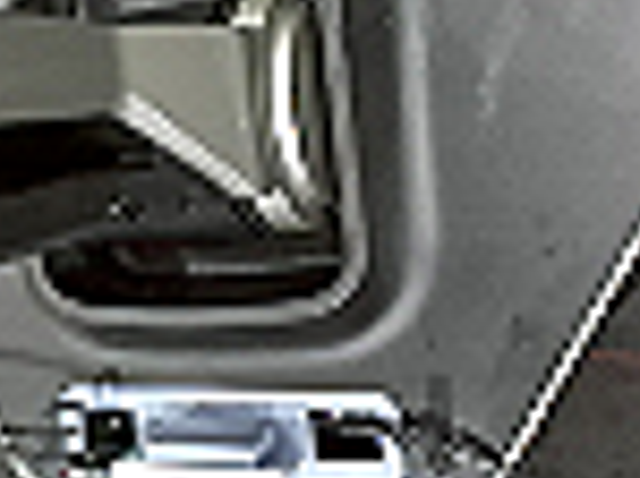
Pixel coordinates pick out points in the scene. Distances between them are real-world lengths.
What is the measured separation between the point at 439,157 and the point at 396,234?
48 millimetres

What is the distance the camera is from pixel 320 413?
1.425 feet

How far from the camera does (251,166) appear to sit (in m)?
0.350

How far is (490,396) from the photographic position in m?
0.403

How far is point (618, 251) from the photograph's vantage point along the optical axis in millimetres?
376

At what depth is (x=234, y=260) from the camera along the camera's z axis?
1.567 ft

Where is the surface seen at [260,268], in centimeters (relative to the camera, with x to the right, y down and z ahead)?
(-3.8, 1.9, 47.0)

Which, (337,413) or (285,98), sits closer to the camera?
(285,98)

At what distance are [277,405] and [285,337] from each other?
4.1 centimetres

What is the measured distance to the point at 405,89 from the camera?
402 millimetres

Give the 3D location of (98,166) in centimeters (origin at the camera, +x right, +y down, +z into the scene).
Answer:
(-9.7, -3.2, 32.2)

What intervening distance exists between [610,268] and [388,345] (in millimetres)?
122

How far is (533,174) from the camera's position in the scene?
38.5 centimetres

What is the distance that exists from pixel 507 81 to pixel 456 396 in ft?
0.557

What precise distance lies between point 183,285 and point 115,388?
0.082m

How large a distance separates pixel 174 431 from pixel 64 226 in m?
0.208

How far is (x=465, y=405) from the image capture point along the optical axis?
40.9 cm

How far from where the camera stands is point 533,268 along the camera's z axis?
390 millimetres

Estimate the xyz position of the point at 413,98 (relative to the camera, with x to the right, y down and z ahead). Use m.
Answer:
(0.050, -0.076, 0.401)

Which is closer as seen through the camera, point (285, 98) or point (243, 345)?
point (285, 98)
